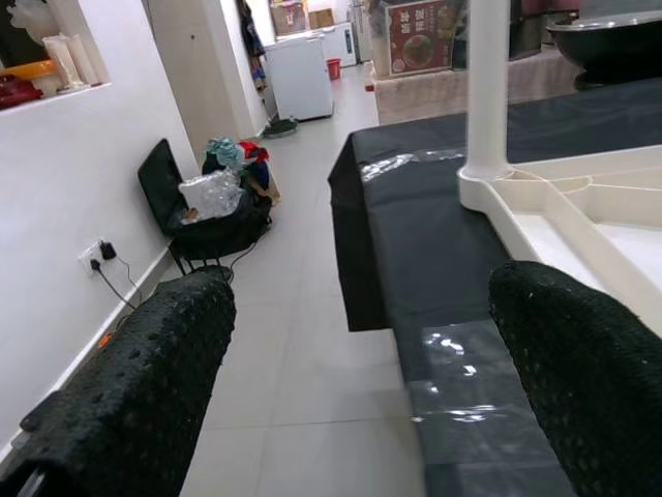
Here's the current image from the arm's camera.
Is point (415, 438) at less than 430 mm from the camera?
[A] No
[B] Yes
B
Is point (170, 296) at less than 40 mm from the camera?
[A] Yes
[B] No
B
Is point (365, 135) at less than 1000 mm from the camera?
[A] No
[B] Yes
B
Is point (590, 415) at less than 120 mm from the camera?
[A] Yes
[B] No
A
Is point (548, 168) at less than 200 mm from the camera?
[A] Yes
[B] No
B
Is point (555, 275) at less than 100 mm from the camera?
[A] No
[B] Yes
B
